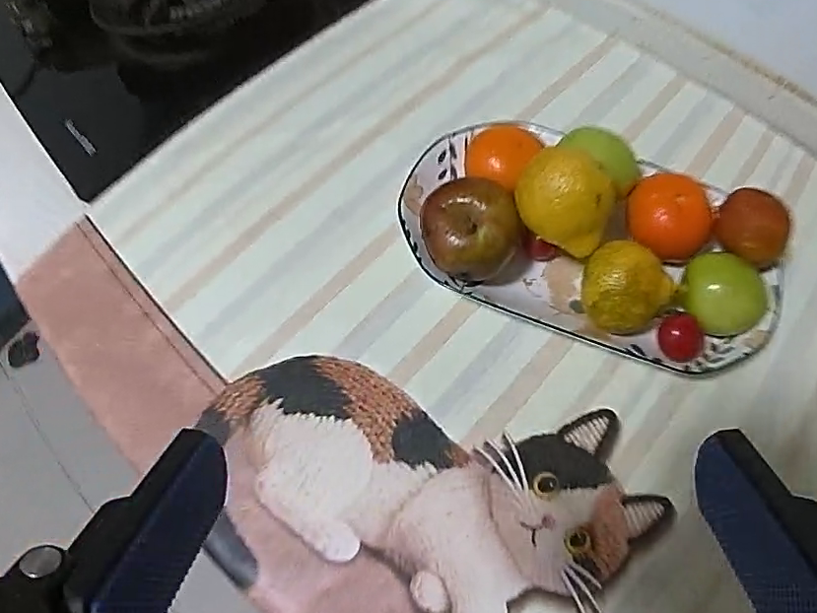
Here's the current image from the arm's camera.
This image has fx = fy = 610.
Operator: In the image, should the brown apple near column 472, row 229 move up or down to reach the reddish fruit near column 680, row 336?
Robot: Down
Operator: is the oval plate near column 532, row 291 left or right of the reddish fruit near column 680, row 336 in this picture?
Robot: Left
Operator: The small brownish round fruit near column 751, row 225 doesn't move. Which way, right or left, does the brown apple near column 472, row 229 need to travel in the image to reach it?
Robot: Right
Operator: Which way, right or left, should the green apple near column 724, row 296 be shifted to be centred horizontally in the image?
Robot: Left
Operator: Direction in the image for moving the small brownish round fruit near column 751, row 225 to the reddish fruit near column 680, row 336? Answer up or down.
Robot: Down
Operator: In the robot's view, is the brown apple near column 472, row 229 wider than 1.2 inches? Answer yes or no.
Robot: Yes
